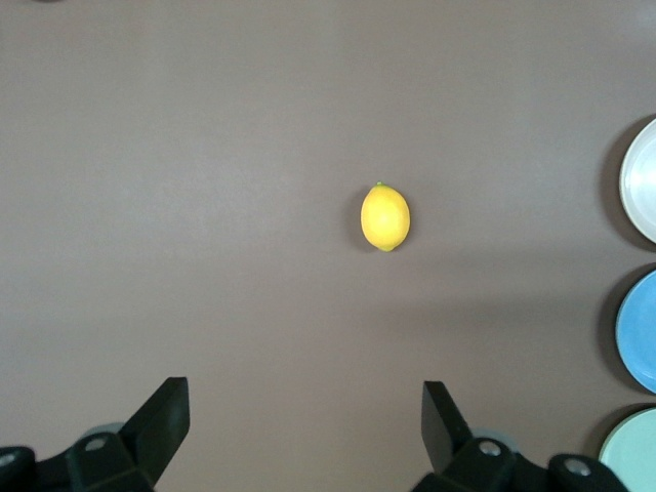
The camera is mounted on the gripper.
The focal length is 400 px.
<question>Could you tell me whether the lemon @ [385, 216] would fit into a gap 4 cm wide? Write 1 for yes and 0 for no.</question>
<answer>0</answer>
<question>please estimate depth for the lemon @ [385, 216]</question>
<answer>The camera is 0.521 m from the lemon @ [385, 216].</answer>
